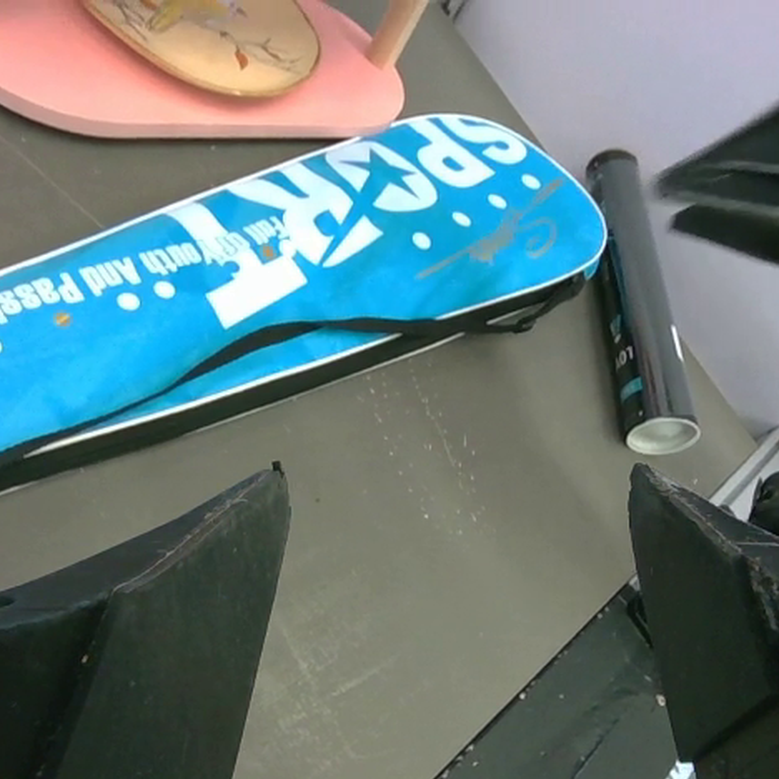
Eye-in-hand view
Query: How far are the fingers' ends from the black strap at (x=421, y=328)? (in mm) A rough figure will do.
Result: ~376 mm
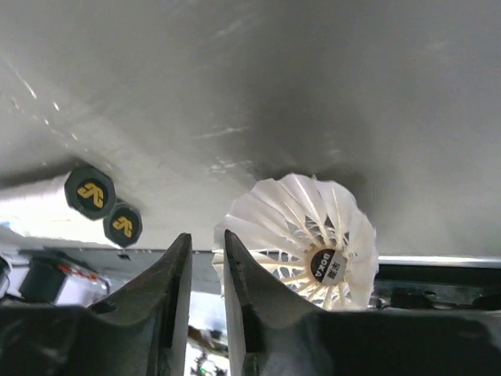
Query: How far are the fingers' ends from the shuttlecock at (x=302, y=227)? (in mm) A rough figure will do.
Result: ~40 mm
